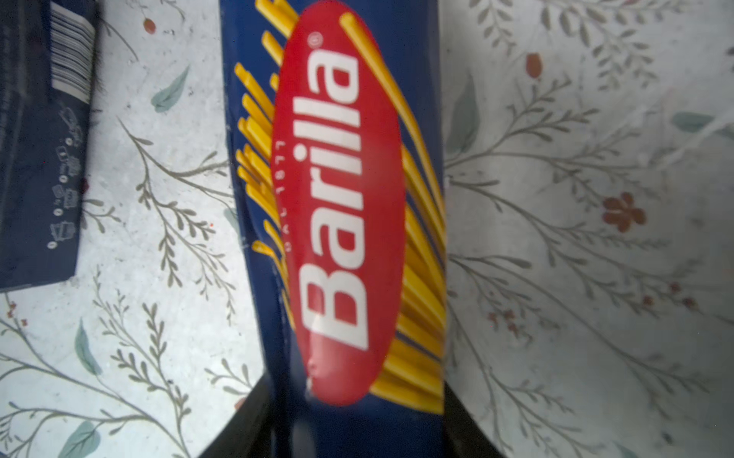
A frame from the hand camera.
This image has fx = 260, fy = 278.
What's the depth of the point at (536, 226) in this frame?
101 mm

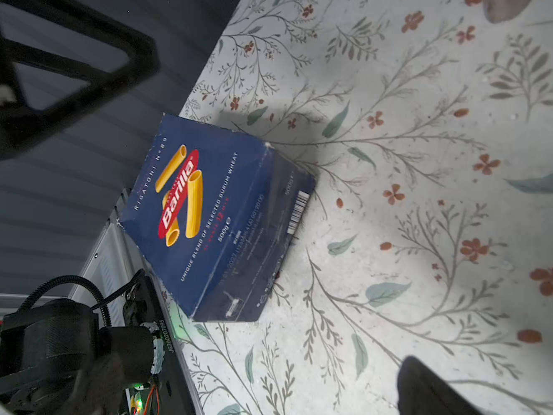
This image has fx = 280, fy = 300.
What's the depth of the point at (437, 386) in this frame?
77 mm

